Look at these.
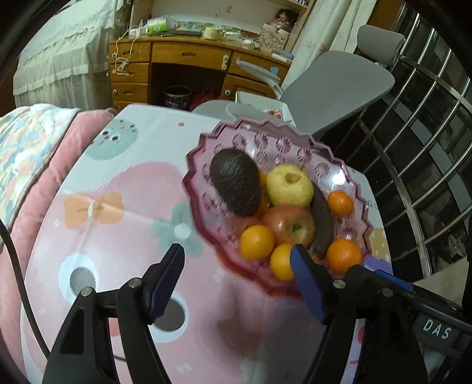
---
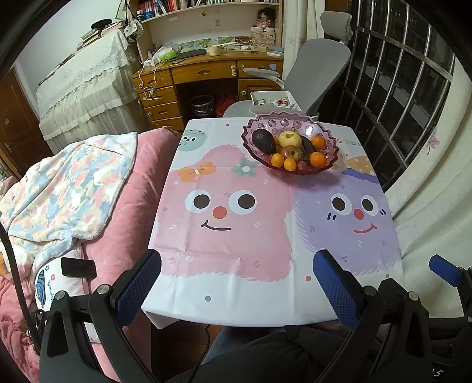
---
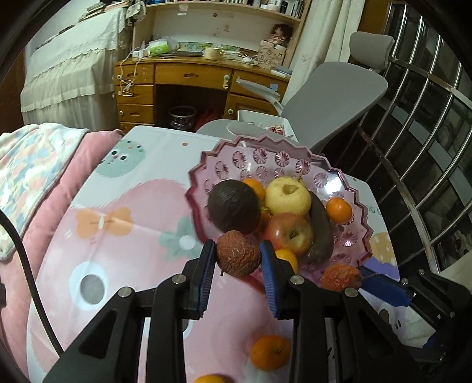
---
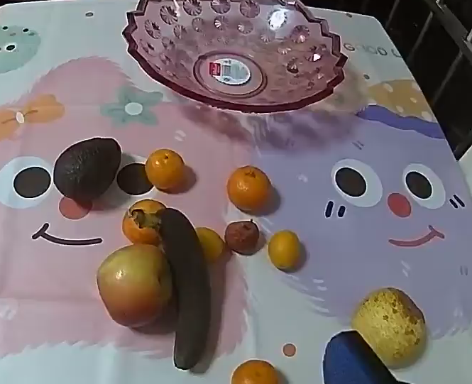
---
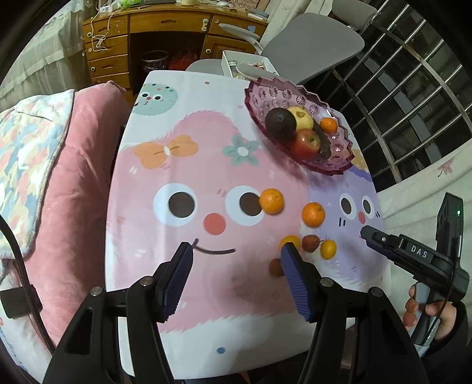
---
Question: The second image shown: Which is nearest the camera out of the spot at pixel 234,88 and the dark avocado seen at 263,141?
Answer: the dark avocado seen at 263,141

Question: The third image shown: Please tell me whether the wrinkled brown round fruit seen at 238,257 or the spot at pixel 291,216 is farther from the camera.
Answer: the spot at pixel 291,216

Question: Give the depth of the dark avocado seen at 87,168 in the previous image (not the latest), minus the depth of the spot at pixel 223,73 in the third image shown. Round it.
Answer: -19 inches

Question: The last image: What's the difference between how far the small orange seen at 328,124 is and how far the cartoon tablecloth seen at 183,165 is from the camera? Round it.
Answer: 3 inches

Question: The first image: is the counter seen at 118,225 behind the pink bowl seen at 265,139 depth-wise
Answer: no

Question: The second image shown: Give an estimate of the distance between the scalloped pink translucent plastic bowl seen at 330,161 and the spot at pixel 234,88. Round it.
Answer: 54 inches

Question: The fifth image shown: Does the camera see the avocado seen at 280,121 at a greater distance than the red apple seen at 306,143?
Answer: no

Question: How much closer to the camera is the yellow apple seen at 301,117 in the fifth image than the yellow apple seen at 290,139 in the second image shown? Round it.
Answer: 5 inches

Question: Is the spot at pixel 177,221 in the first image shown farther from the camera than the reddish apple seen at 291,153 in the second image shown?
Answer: no

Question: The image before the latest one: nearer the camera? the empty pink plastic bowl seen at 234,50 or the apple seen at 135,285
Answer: the apple

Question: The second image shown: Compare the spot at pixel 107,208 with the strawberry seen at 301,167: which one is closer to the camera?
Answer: the strawberry seen at 301,167

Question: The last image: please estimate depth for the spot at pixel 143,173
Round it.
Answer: 10 inches

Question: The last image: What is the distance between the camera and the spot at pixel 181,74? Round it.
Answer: 15 inches

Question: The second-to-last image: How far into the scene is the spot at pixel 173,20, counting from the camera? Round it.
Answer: 22 inches

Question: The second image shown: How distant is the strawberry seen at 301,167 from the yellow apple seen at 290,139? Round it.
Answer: 4 inches

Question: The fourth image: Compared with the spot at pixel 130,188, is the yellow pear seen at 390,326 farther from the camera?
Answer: no

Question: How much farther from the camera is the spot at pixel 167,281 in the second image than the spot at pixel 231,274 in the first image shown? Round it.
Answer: 6 inches

